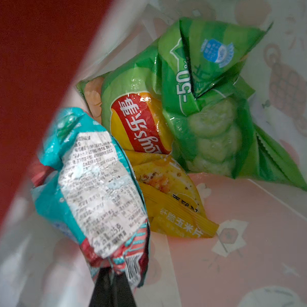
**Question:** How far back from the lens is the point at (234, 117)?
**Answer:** 6.4 inches

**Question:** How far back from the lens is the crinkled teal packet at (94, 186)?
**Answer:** 3.2 inches

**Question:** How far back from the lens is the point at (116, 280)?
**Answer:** 2.5 inches

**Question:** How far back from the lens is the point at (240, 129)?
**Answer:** 6.6 inches

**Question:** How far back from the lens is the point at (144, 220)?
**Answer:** 3.4 inches

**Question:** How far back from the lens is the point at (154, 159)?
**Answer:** 6.8 inches

